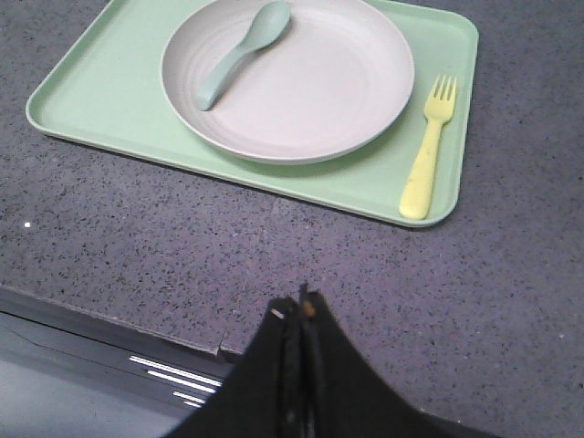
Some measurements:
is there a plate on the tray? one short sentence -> Yes, there's a plate on the tray.
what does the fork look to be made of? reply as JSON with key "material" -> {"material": "plastic"}
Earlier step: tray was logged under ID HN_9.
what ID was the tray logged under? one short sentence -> The tray was logged under ID HN_9.
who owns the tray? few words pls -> Can't tell from the photo.
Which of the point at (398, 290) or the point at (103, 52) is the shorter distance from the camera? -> point at (398, 290)
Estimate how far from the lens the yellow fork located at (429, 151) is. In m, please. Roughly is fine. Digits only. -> 0.37
